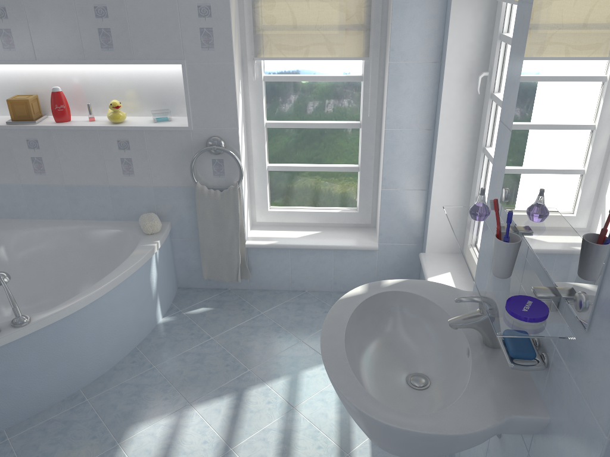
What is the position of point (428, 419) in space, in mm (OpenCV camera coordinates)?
(277, 430, 1190)

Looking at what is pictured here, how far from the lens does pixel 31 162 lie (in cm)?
293

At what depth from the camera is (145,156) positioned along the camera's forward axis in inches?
113

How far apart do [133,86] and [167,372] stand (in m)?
1.54

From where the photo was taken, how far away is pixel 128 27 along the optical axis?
8.45 feet

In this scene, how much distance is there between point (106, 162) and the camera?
9.51 feet

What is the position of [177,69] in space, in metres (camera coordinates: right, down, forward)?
(-0.68, -0.85, 2.84)

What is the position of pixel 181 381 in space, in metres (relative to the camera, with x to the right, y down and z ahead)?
(-0.58, 0.73, 2.50)

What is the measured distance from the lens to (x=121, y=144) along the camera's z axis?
2.85 m

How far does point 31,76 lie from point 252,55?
4.06 feet

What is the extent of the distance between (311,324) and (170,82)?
1.53m

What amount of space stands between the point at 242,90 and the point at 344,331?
5.78 feet

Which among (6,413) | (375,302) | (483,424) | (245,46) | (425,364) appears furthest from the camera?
(245,46)

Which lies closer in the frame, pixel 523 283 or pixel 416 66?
pixel 523 283

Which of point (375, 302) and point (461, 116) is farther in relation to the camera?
point (461, 116)

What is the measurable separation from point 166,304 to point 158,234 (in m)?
0.42

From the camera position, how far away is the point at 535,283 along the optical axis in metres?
1.20

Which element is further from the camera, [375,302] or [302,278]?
[302,278]

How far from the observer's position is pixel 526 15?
139cm

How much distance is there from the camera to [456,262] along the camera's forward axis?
2811 millimetres

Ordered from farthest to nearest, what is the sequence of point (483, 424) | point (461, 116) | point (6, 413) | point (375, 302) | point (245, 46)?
point (245, 46) → point (461, 116) → point (6, 413) → point (375, 302) → point (483, 424)

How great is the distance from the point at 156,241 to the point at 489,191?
179 centimetres

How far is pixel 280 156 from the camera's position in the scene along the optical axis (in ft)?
9.95
